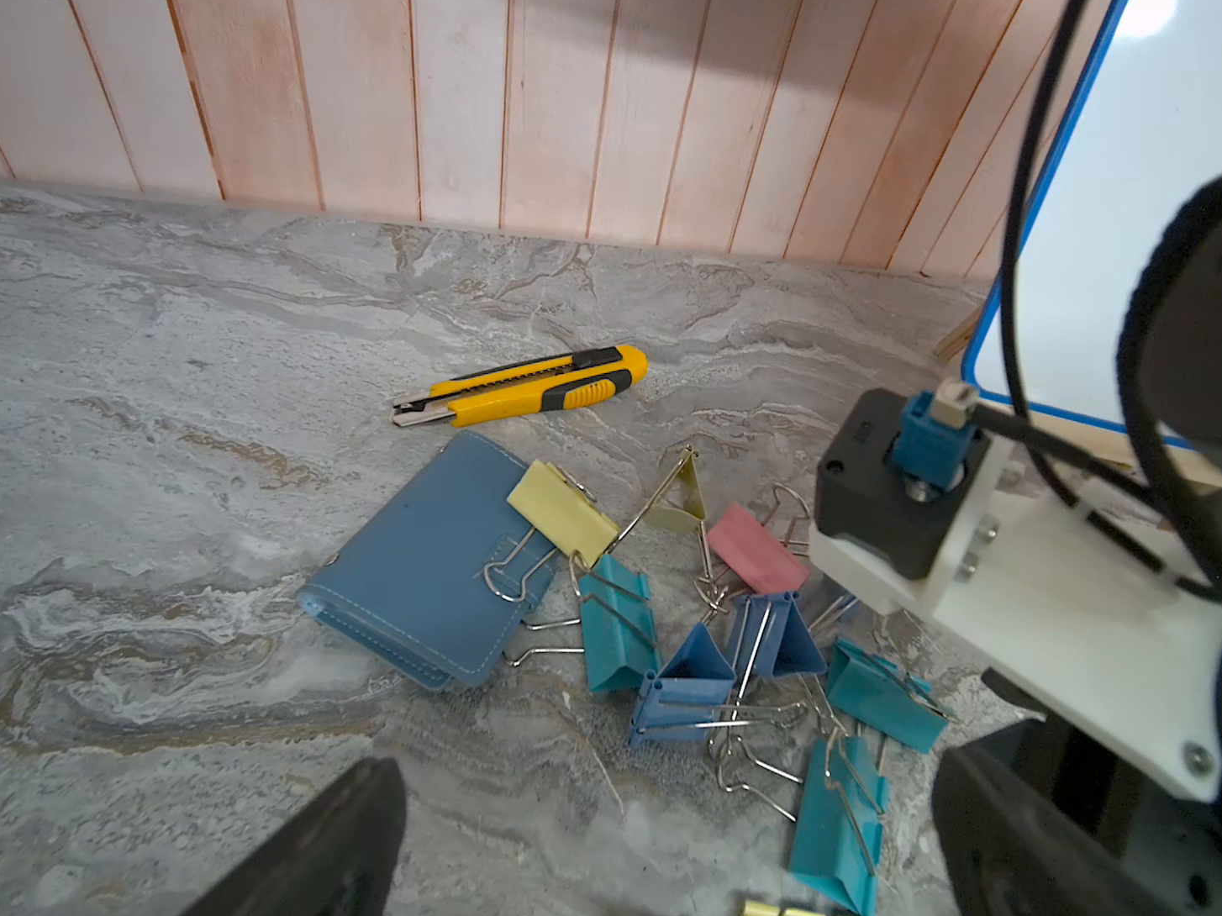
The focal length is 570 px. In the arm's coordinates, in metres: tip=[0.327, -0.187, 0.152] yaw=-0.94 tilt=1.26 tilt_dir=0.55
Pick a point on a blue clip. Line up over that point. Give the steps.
Blue clip: pixel (685, 686)
Where the gripper would land: (570, 910)
Error right in the picture: about 0.028 m
Error up in the picture: about 0.055 m
Picture right, in the arm's axes = (cos(yaw), sin(yaw)) = (cos(-0.94), sin(-0.94)) = (0.590, -0.808)
Picture up, in the arm's axes = (-sin(yaw), cos(yaw)) = (0.808, 0.590)
Move = error right * picture right + error up * picture up = 0.028 * (0.590, -0.808) + 0.055 * (0.808, 0.590) = (0.061, 0.010) m
New position = tip + move = (0.327, -0.187) + (0.061, 0.010) = (0.388, -0.177) m
Length of the move = sqrt(0.061^2 + 0.010^2) = 0.062 m
Lined up already (within 0.02 m)? 0.062 >= 0.02, so no
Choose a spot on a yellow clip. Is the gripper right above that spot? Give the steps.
Yellow clip: pixel (562, 507)
Where the gripper would land: (570, 910)
Error right in the picture: about -0.025 m
Error up in the picture: about 0.136 m
Picture right, in the arm's axes = (cos(yaw), sin(yaw)) = (cos(-0.94), sin(-0.94)) = (0.590, -0.808)
Picture up, in the arm's axes = (-sin(yaw), cos(yaw)) = (0.808, 0.590)
Move = error right * picture right + error up * picture up = -0.025 * (0.590, -0.808) + 0.136 * (0.808, 0.590) = (0.095, 0.100) m
New position = tip + move = (0.327, -0.187) + (0.095, 0.100) = (0.422, -0.087) m
Length of the move = sqrt(0.095^2 + 0.100^2) = 0.138 m
Lined up (within 0.02 m)? 0.138 >= 0.02, so no
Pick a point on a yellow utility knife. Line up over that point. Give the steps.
Yellow utility knife: pixel (521, 384)
Where the gripper would land: (570, 910)
Error right in the picture: about -0.059 m
Error up in the picture: about 0.220 m
Picture right, in the arm's axes = (cos(yaw), sin(yaw)) = (cos(-0.94), sin(-0.94)) = (0.590, -0.808)
Picture up, in the arm's axes = (-sin(yaw), cos(yaw)) = (0.808, 0.590)
Move = error right * picture right + error up * picture up = -0.059 * (0.590, -0.808) + 0.220 * (0.808, 0.590) = (0.143, 0.177) m
New position = tip + move = (0.327, -0.187) + (0.143, 0.177) = (0.470, -0.010) m
Length of the move = sqrt(0.143^2 + 0.177^2) = 0.228 m
Lined up already (within 0.02 m)? 0.228 >= 0.02, so no
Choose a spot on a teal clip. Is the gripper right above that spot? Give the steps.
Teal clip: pixel (837, 819)
Where the gripper would land: (570, 910)
Error right in the picture: about 0.095 m
Error up in the picture: about 0.027 m
Picture right, in the arm's axes = (cos(yaw), sin(yaw)) = (cos(-0.94), sin(-0.94)) = (0.590, -0.808)
Picture up, in the arm's axes = (-sin(yaw), cos(yaw)) = (0.808, 0.590)
Move = error right * picture right + error up * picture up = 0.095 * (0.590, -0.808) + 0.027 * (0.808, 0.590) = (0.078, -0.061) m
New position = tip + move = (0.327, -0.187) + (0.078, -0.061) = (0.405, -0.248) m
Length of the move = sqrt(0.078^2 + (-0.061)^2) = 0.099 m
Lined up (within 0.02 m)? 0.099 >= 0.02, so no
